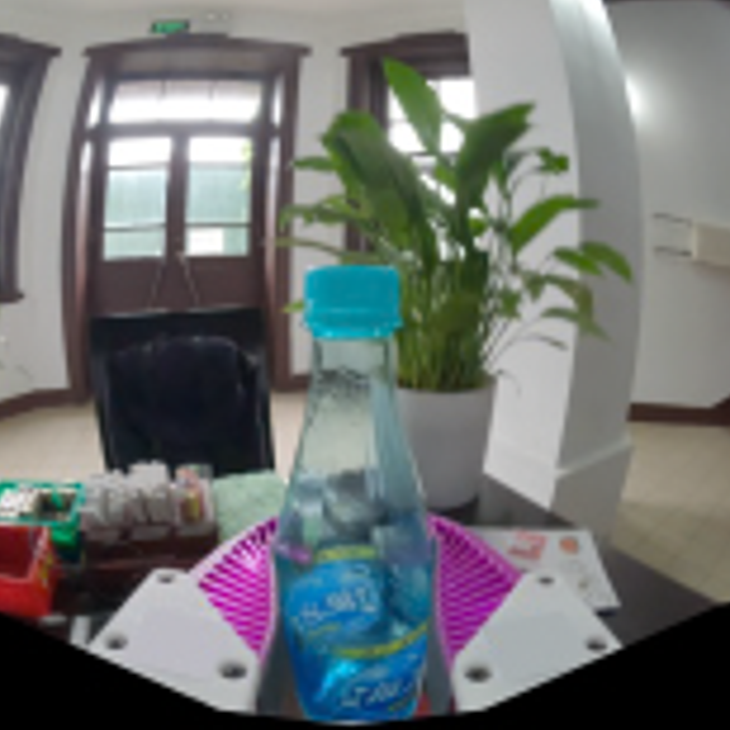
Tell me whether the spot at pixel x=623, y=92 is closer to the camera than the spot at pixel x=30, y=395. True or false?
True.
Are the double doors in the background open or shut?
Shut
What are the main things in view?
Bottle, potted plant, black chair, doors, small bins, paper
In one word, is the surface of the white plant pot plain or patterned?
Plain
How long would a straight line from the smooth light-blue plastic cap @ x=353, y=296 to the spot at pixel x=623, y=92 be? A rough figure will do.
Roughly 1.5 metres.
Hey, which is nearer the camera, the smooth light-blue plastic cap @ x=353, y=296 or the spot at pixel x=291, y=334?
The smooth light-blue plastic cap @ x=353, y=296.
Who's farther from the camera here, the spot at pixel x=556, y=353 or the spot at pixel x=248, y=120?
The spot at pixel x=248, y=120.
